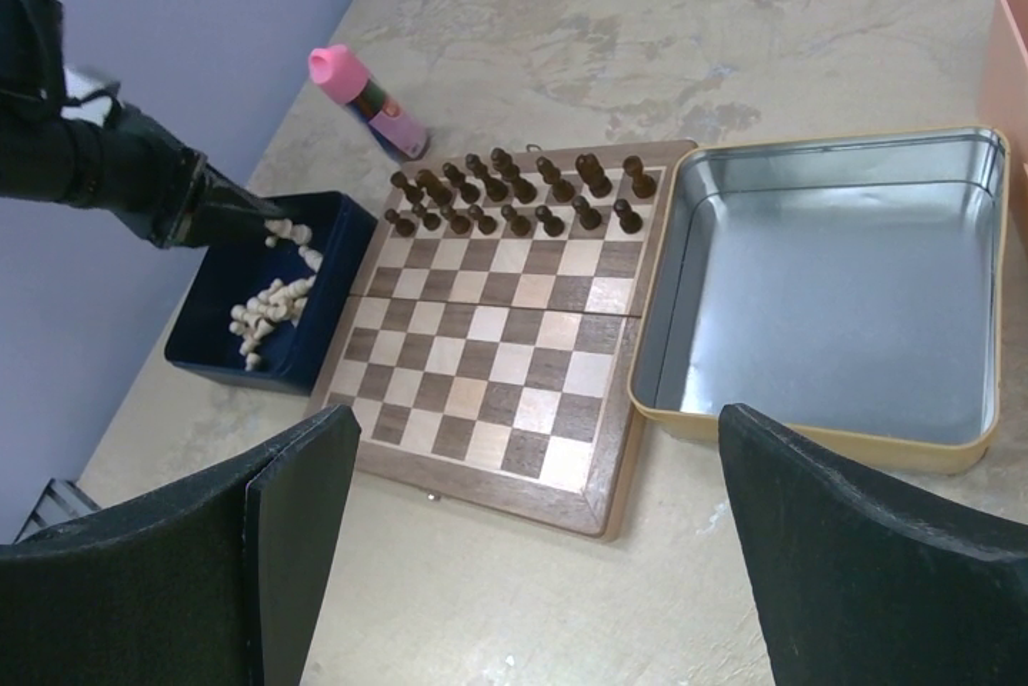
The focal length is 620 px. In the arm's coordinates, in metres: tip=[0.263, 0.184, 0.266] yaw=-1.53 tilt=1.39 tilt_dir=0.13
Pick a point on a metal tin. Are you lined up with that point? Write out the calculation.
Metal tin: at (823, 320)
Spot straight below the gripper: (748, 560)
Error right in the picture ~ 0.067 m
Error up in the picture ~ 0.135 m
Picture right, in the arm's axes = (cos(yaw), sin(yaw)) = (cos(-1.53), sin(-1.53)) = (0.041, -0.999)
Picture up, in the arm's axes = (-sin(yaw), cos(yaw)) = (0.999, 0.041)
Move = error right * picture right + error up * picture up = 0.067 * (0.041, -0.999) + 0.135 * (0.999, 0.041) = (0.138, -0.061) m
Goal = tip + move = (0.263, 0.184) + (0.138, -0.061) = (0.401, 0.123) m
Length of the move = sqrt(0.138**2 + (-0.061)**2) = 0.151 m
Lined up (within 0.02 m)? 0.151 >= 0.02, so no
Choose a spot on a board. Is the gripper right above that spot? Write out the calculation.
Board: at (479, 368)
Spot straight below the gripper: (748, 560)
Error right in the picture ~ -0.166 m
Error up in the picture ~ 0.144 m
Picture right, in the arm's axes = (cos(yaw), sin(yaw)) = (cos(-1.53), sin(-1.53)) = (0.041, -0.999)
Picture up, in the arm's axes = (-sin(yaw), cos(yaw)) = (0.999, 0.041)
Move = error right * picture right + error up * picture up = -0.166 * (0.041, -0.999) + 0.144 * (0.999, 0.041) = (0.137, 0.172) m
Goal = tip + move = (0.263, 0.184) + (0.137, 0.172) = (0.400, 0.356) m
Length of the move = sqrt(0.137**2 + 0.172**2) = 0.220 m
Lined up (within 0.02 m)? 0.220 >= 0.02, so no
